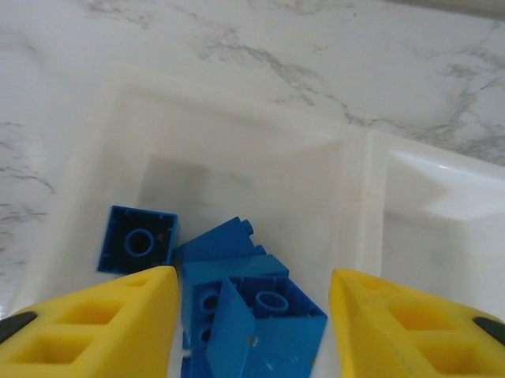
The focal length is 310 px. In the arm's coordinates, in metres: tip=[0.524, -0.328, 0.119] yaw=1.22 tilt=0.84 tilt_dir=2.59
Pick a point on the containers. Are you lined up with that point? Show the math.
Containers: at (351, 197)
Going straight down, the gripper lands at: (238, 283)
Gap right in the picture ≈ 0.047 m
Gap up in the picture ≈ 0.037 m
Picture right, in the arm's axes = (cos(yaw), sin(yaw)) = (cos(1.22), sin(1.22)) = (0.344, 0.939)
Picture up, in the arm's axes = (-sin(yaw), cos(yaw)) = (-0.939, 0.344)
Move = gap right × picture right + gap up × picture up = 0.047 × (0.344, 0.939) + 0.037 × (-0.939, 0.344) = (-0.019, 0.057) m
Target = tip + move = (0.524, -0.328) + (-0.019, 0.057) = (0.505, -0.271) m
Length of the move = √((-0.019)² + 0.057²) = 0.060 m
Lined up (within 0.02 m)? 0.060 ≥ 0.02, so no
